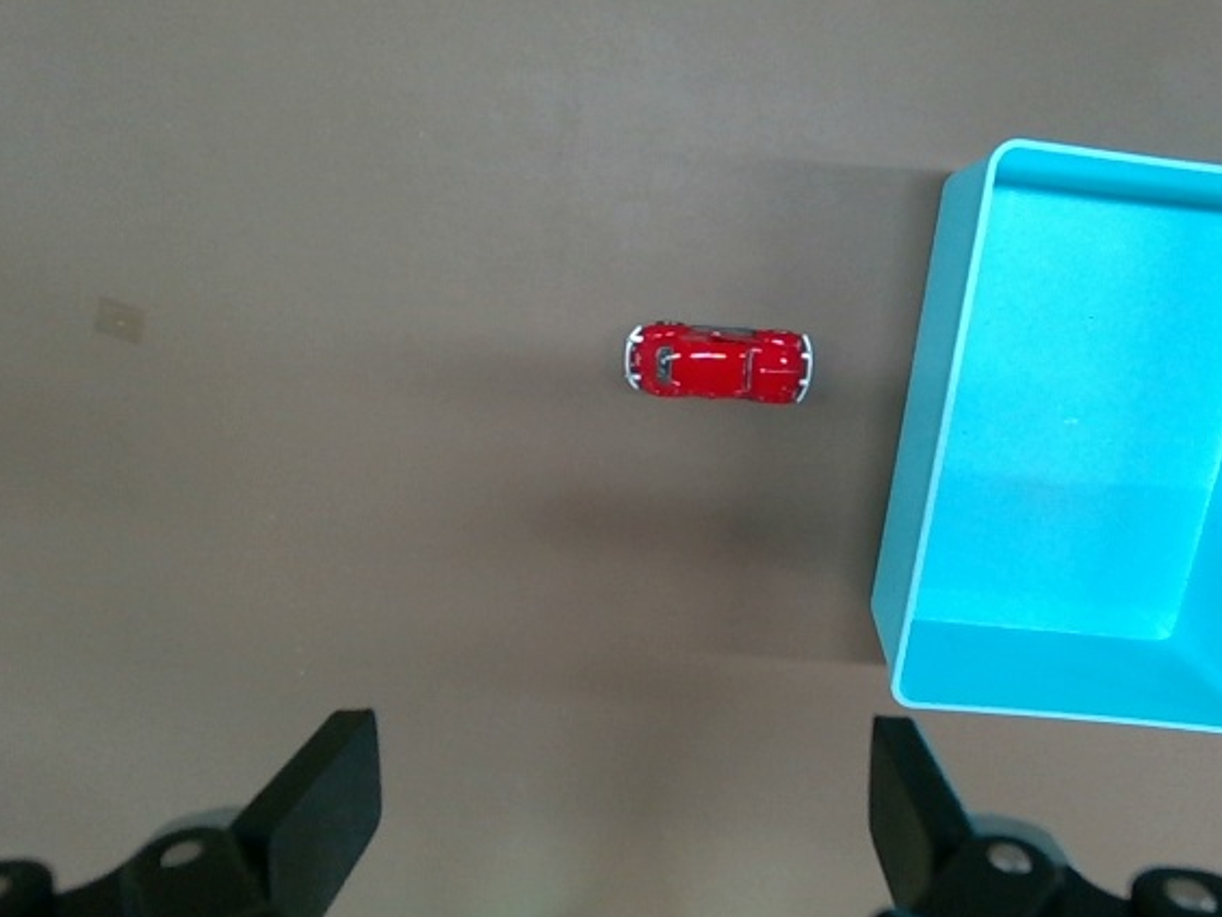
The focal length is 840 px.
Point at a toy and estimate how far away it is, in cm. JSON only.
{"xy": [674, 358], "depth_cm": 49.4}
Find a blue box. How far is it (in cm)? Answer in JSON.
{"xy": [1142, 406], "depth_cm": 53.1}
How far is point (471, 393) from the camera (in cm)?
53.9
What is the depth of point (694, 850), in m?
0.62
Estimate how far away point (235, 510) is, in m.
0.56
